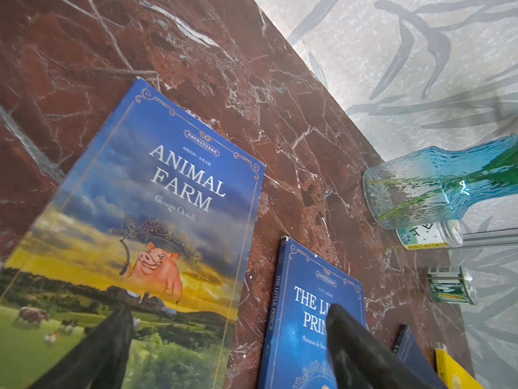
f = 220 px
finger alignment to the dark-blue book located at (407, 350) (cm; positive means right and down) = (28.6, 28.2)
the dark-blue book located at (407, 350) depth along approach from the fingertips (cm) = 14.2
